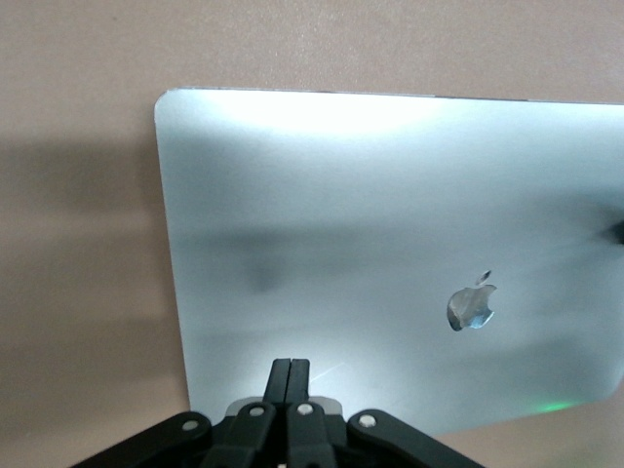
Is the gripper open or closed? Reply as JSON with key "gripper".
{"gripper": "closed"}
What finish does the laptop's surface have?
Smooth, shiny metallic silver
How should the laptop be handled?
Gently, without scratching or dropping it
Distance between the silver lid at pixel column 390, row 253 and the apple logo at pixel column 473, row 305 please
Reply in plain English.
A straight line from the silver lid at pixel column 390, row 253 to the apple logo at pixel column 473, row 305 would be 7 centimetres long.
